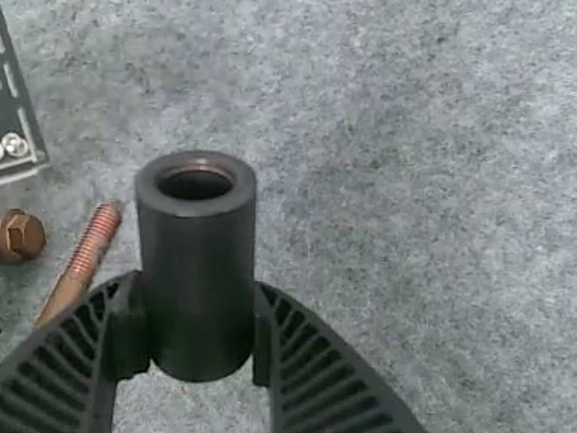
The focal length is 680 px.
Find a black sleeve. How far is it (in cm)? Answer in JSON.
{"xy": [196, 253], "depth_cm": 11.0}
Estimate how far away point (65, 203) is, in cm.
26.1
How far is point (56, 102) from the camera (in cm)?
27.9
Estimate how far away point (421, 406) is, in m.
0.207
